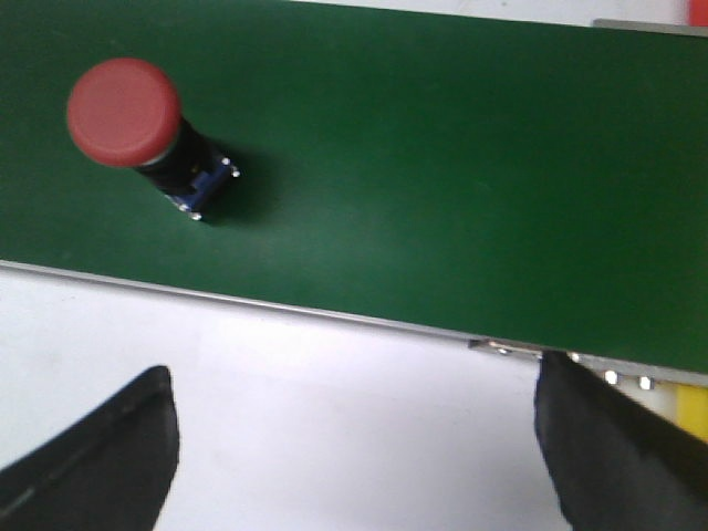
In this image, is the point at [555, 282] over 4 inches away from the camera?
Yes.
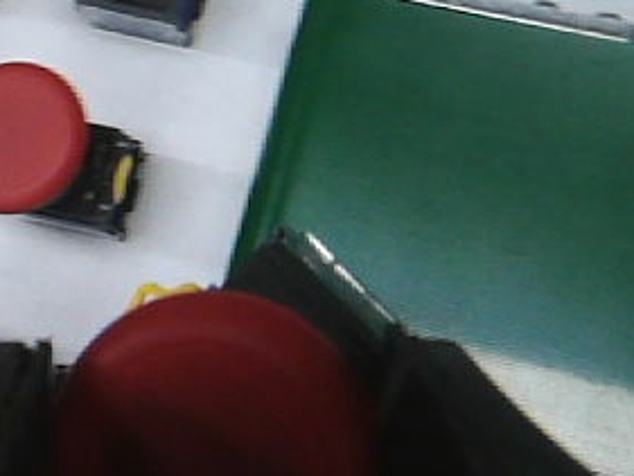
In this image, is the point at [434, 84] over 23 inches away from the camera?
No.
